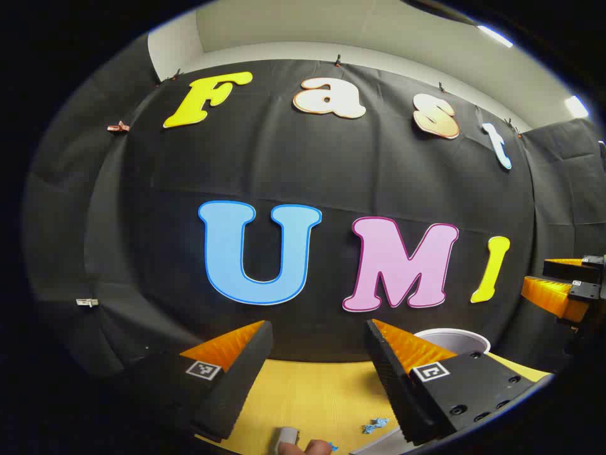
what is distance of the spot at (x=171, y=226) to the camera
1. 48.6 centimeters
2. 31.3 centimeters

1. 48.6 centimeters

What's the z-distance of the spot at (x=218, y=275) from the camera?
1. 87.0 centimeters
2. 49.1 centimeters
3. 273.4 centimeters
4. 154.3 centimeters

2. 49.1 centimeters

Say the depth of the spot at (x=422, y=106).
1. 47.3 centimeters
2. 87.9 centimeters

1. 47.3 centimeters

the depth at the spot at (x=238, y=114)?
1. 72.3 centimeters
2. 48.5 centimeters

2. 48.5 centimeters

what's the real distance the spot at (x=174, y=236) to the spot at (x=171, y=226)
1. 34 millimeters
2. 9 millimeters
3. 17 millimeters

1. 34 millimeters

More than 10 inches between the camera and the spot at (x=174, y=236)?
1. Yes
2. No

1. Yes

